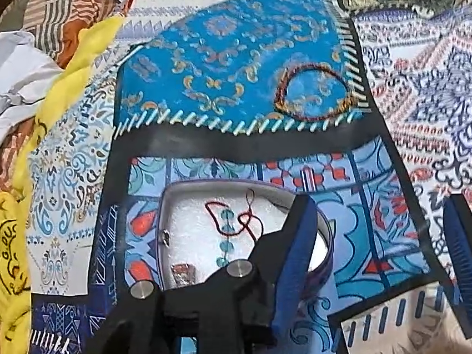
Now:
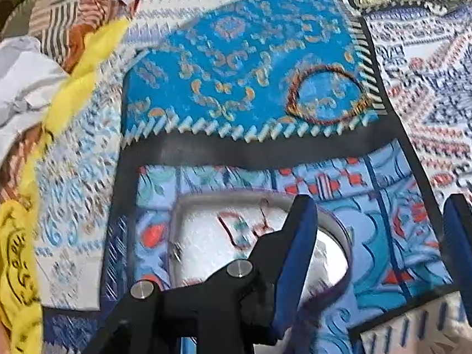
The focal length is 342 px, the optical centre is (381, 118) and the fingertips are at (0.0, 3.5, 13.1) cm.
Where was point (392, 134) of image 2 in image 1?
[376, 131]
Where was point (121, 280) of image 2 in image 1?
[110, 267]
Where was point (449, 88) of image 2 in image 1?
[432, 88]
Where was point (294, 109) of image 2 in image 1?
[281, 105]
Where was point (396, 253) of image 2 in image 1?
[376, 244]
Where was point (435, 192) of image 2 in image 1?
[415, 186]
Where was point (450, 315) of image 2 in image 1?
[428, 304]
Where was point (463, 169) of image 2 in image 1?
[442, 164]
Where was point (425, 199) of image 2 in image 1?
[405, 192]
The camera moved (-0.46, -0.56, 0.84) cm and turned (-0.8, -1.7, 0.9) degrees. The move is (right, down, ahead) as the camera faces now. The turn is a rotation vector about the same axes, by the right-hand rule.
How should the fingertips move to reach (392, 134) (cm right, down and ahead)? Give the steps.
In image 1: (376, 131)
Lens distortion: small
With the camera's turn undone = (376, 131) rotated by (0.8, 1.7, -0.9) degrees = (386, 126)
Parallax in y = 126 - 134 = -8 px, too small to triangulate
Depth by eye ≈ 25.0 cm
Right of the camera = (x - centre x) * depth / focal length = (392 - 381) * 25.0 / 342 = 0.8 cm
Down from the camera = (y - centre y) * depth / focal length = (134 - 118) * 25.0 / 342 = 1.2 cm
Offset = (right, down, depth) - fingertips = (0.8, 1.2, 25.0) - (0.0, 3.5, 13.1) = (0.8, -2.3, 11.9) cm
Between the fingers? no
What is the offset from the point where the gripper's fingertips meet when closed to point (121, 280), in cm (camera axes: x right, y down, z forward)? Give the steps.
In image 1: (110, 267)
Lens distortion: too large to triangulate
Depth by eye ≈ 14.4 cm
Right of the camera ≈ -15.8 cm
Down from the camera ≈ 9.8 cm
Offset = (right, down, depth) - fingertips = (-15.8, 9.8, 14.4) - (0.0, 3.5, 13.1) = (-15.8, 6.3, 1.3) cm
Between the fingers? no
